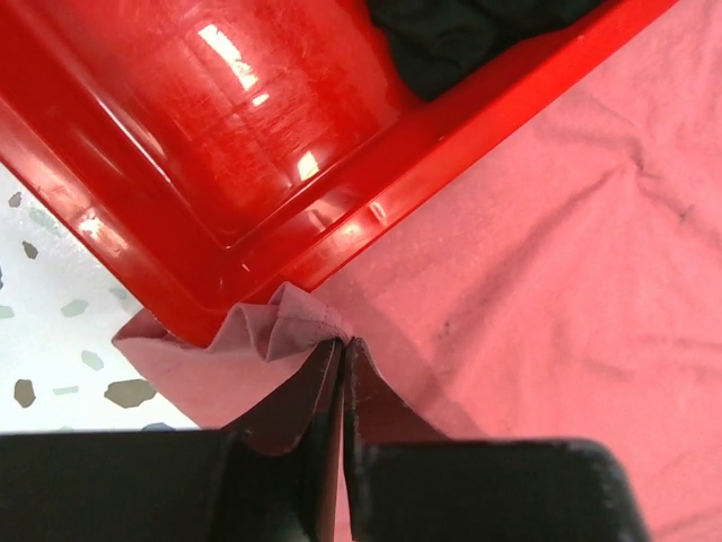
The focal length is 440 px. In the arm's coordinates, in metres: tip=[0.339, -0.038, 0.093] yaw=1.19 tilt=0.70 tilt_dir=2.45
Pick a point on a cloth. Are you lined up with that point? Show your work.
Cloth: at (442, 40)
Where the gripper would land if lowered vertically: (311, 294)
Offset right in the picture ≈ 0.055 m
Offset up in the picture ≈ 0.117 m
Picture right, in the arm's axes = (cos(yaw), sin(yaw)) = (cos(1.19), sin(1.19)) = (0.372, 0.928)
Picture up, in the arm's axes = (-sin(yaw), cos(yaw)) = (-0.928, 0.372)
Move = offset right × picture right + offset up × picture up = 0.055 × (0.372, 0.928) + 0.117 × (-0.928, 0.372) = (-0.088, 0.095) m
Goal = tip + move = (0.339, -0.038) + (-0.088, 0.095) = (0.251, 0.057) m
Length of the move = √((-0.088)² + 0.095²) = 0.129 m
Lined up (within 0.02 m)? 0.129 ≥ 0.02, so no
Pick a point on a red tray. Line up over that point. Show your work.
Red tray: at (223, 146)
Where the gripper would land if lowered vertically: (311, 294)
Offset right in the picture ≈ -0.038 m
Offset up in the picture ≈ 0.072 m
Picture right, in the arm's axes = (cos(yaw), sin(yaw)) = (cos(1.19), sin(1.19)) = (0.372, 0.928)
Picture up, in the arm's axes = (-sin(yaw), cos(yaw)) = (-0.928, 0.372)
Move = offset right × picture right + offset up × picture up = -0.038 × (0.372, 0.928) + 0.072 × (-0.928, 0.372) = (-0.081, -0.008) m
Goal = tip + move = (0.339, -0.038) + (-0.081, -0.008) = (0.258, -0.046) m
Length of the move = √((-0.081)² + (-0.008)²) = 0.081 m
Lined up already (within 0.02 m)? 0.081 ≥ 0.02, so no
